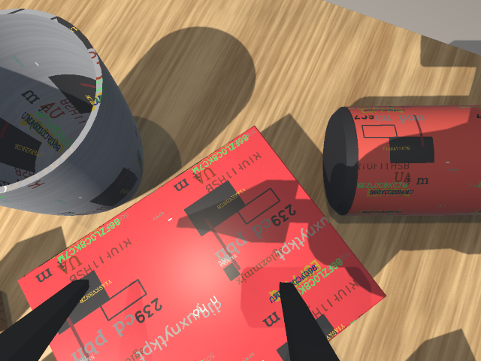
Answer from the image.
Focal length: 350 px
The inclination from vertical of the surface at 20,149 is 10°.
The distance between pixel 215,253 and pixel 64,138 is 134 mm.
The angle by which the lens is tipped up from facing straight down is 16°.
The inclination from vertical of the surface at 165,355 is 90°.
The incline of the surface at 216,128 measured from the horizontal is 0°.
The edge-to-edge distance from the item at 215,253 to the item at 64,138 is 9 mm.
